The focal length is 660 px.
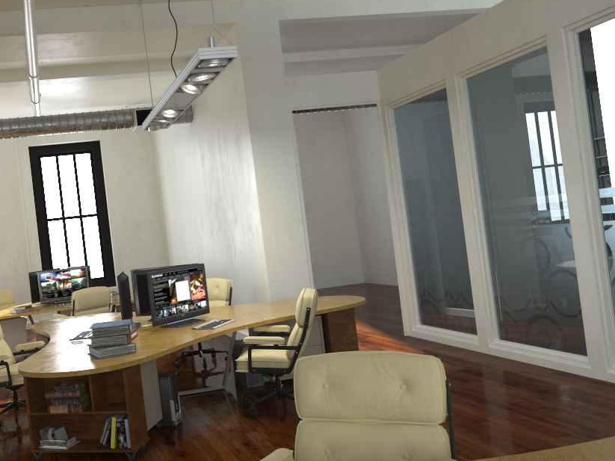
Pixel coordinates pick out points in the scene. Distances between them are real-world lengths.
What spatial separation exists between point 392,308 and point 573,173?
5772 mm

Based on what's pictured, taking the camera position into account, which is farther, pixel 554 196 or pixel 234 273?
pixel 234 273

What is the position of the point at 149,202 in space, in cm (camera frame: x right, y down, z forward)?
(-349, -64, 1451)

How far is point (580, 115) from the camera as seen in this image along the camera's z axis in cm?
607

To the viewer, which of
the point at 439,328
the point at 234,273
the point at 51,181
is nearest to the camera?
the point at 439,328

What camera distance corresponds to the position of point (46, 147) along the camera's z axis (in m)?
13.9

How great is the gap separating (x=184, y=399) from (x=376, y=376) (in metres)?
4.02

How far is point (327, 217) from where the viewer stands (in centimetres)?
1612

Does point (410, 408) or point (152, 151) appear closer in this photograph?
point (410, 408)

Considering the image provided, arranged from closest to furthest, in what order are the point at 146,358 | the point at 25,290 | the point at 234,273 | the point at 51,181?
the point at 146,358
the point at 234,273
the point at 25,290
the point at 51,181

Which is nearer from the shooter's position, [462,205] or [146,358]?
[146,358]

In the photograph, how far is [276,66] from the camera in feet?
27.4

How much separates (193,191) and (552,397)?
7082mm

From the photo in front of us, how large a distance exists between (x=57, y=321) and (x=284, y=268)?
2851 mm

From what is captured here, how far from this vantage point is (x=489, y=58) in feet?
22.7

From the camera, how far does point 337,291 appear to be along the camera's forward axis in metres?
15.0

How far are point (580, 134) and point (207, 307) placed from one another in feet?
11.8

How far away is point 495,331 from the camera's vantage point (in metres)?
7.45

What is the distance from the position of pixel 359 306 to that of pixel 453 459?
31.0ft

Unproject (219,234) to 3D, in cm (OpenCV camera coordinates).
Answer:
(-133, 7, 1008)

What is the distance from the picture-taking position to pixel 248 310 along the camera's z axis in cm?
697

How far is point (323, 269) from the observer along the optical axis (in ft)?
52.6

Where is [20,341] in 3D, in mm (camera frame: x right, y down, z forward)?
(-4258, 1678, 9345)
